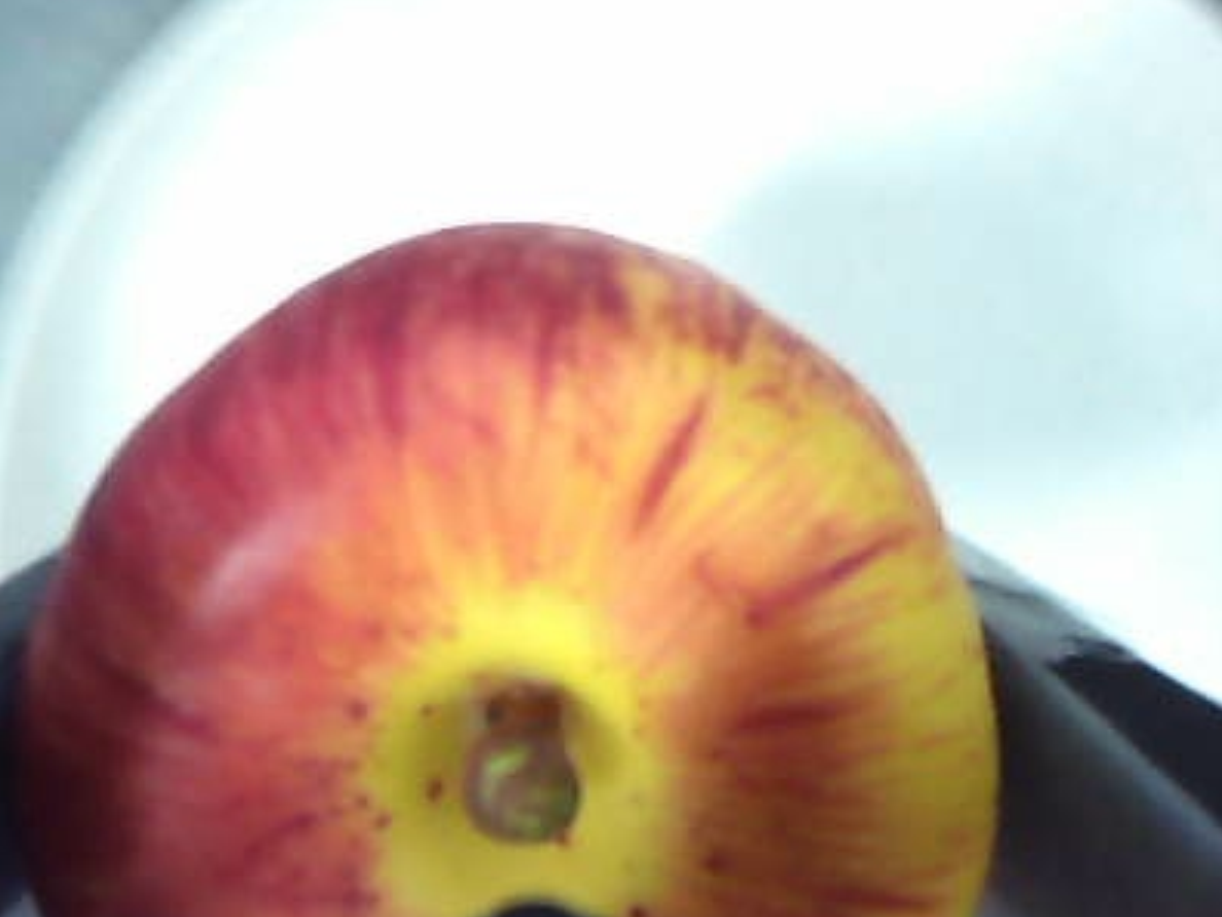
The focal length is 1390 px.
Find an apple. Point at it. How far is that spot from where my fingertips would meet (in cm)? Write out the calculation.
Where the fingertips would meet: pixel (514, 548), depth ~ 13.4 cm
Apple: pixel (523, 578), depth ~ 8.5 cm
Ahead = object depth - fingertip depth = 8.5 - 13.4 = -4.9 cm
Right of the fingertips ~ 0.1 cm
Down from the fingertips ~ -0.8 cm
Total distance = sqrt(ahead**2 + right**2 + down**2) = sqrt((-4.9)**2 + 0.1**2 + (-0.8)**2) = 5.0 cm
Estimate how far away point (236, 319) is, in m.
0.224
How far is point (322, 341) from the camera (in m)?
0.091
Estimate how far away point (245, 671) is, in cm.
8.5
